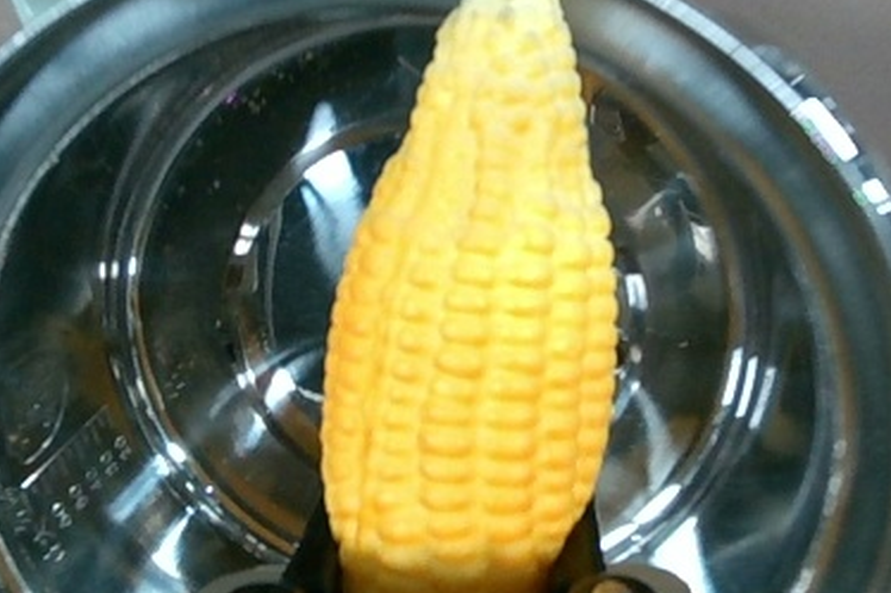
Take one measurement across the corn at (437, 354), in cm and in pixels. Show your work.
Physical size ≈ 3.9 cm
Edges: (326, 348), (614, 364)
Size in the image = √((614 − 326)² + (364 − 348)²) = 288 px
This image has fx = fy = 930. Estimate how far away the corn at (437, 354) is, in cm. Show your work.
Depth = focal length × physical size ÷ size in the image = 930 × 3.9 ÷ 288 = 12.6 cm
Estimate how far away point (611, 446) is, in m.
0.291
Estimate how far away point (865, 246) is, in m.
0.184
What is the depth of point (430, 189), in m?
0.122
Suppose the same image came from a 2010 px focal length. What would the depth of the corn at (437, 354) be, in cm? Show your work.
Depth = focal length × physical size ÷ size in the image = 2010 × 3.9 ÷ 288 = 27.2 cm
